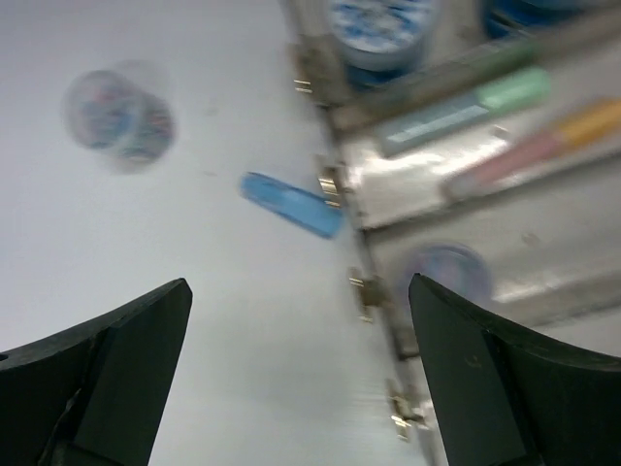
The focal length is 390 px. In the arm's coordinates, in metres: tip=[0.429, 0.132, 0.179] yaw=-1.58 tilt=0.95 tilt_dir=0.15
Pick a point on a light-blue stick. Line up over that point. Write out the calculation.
Light-blue stick: at (291, 204)
Where the gripper would land: (347, 271)
Offset right in the image ~ -0.038 m
Offset up in the image ~ 0.051 m
Image right, in the arm's axes = (cos(yaw), sin(yaw)) = (cos(-1.58), sin(-1.58)) = (-0.009, -1.000)
Image up, in the arm's axes = (-sin(yaw), cos(yaw)) = (1.000, -0.009)
Move = offset right * image right + offset up * image up = -0.038 * (-0.009, -1.000) + 0.051 * (1.000, -0.009) = (0.051, 0.038) m
Goal = tip + move = (0.429, 0.132) + (0.051, 0.038) = (0.480, 0.170) m
Distance to move = sqrt(0.051**2 + 0.038**2) = 0.064 m
Lined up before moving (within 0.02 m)? 0.064 >= 0.02, so no
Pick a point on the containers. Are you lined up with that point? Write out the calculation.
Containers: at (448, 274)
Where the gripper would land: (347, 271)
Offset right in the image ~ 0.067 m
Offset up in the image ~ 0.001 m
Image right, in the arm's axes = (cos(yaw), sin(yaw)) = (cos(-1.58), sin(-1.58)) = (-0.009, -1.000)
Image up, in the arm's axes = (-sin(yaw), cos(yaw)) = (1.000, -0.009)
Move = offset right * image right + offset up * image up = 0.067 * (-0.009, -1.000) + 0.001 * (1.000, -0.009) = (0.000, -0.067) m
Goal = tip + move = (0.429, 0.132) + (0.000, -0.067) = (0.429, 0.065) m
Distance to move = sqrt(0.000**2 + (-0.067)**2) = 0.067 m
Lined up (within 0.02 m)? 0.067 >= 0.02, so no
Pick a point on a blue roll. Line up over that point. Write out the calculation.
Blue roll: at (374, 24)
Where the gripper would land: (347, 271)
Offset right in the image ~ 0.028 m
Offset up in the image ~ 0.141 m
Image right, in the arm's axes = (cos(yaw), sin(yaw)) = (cos(-1.58), sin(-1.58)) = (-0.009, -1.000)
Image up, in the arm's axes = (-sin(yaw), cos(yaw)) = (1.000, -0.009)
Move = offset right * image right + offset up * image up = 0.028 * (-0.009, -1.000) + 0.141 * (1.000, -0.009) = (0.141, -0.029) m
Goal = tip + move = (0.429, 0.132) + (0.141, -0.029) = (0.570, 0.103) m
Distance to move = sqrt(0.141**2 + (-0.029)**2) = 0.144 m
Lined up before moving (within 0.02 m)? 0.144 >= 0.02, so no
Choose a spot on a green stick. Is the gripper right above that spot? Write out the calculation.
Green stick: at (514, 89)
Where the gripper would land: (347, 271)
Offset right in the image ~ 0.115 m
Offset up in the image ~ 0.118 m
Image right, in the arm's axes = (cos(yaw), sin(yaw)) = (cos(-1.58), sin(-1.58)) = (-0.009, -1.000)
Image up, in the arm's axes = (-sin(yaw), cos(yaw)) = (1.000, -0.009)
Move = offset right * image right + offset up * image up = 0.115 * (-0.009, -1.000) + 0.118 * (1.000, -0.009) = (0.117, -0.116) m
Goal = tip + move = (0.429, 0.132) + (0.117, -0.116) = (0.546, 0.016) m
Distance to move = sqrt(0.117**2 + (-0.116)**2) = 0.165 m
Lined up (within 0.02 m)? 0.165 >= 0.02, so no
